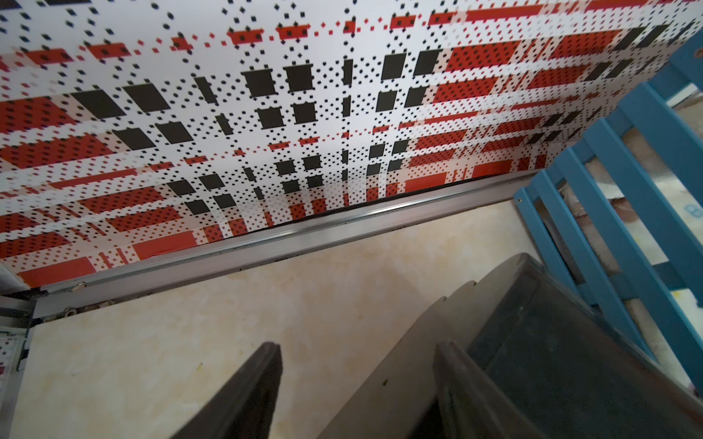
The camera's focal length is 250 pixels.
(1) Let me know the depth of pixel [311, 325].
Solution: Roughly 272 mm.
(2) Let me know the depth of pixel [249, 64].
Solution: Roughly 177 mm.
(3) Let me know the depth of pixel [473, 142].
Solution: Roughly 342 mm.
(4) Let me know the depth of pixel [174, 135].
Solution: Roughly 210 mm.
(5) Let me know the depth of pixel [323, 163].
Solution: Roughly 294 mm.
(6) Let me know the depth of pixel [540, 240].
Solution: Roughly 314 mm.
